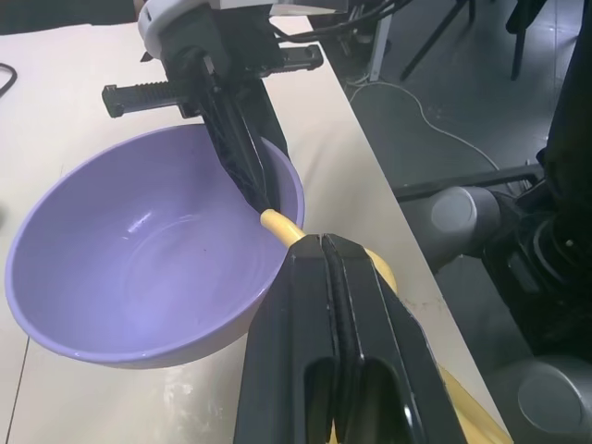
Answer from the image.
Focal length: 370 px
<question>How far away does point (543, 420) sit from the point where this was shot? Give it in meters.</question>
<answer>0.344 meters.</answer>
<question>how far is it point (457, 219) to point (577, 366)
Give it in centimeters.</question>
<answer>18.8 centimeters.</answer>
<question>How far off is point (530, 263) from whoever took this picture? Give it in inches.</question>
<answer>14.6 inches.</answer>
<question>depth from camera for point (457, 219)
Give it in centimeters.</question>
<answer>44.4 centimeters.</answer>
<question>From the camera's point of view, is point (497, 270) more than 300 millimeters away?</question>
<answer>Yes.</answer>
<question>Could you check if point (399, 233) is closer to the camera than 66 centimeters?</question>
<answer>Yes.</answer>
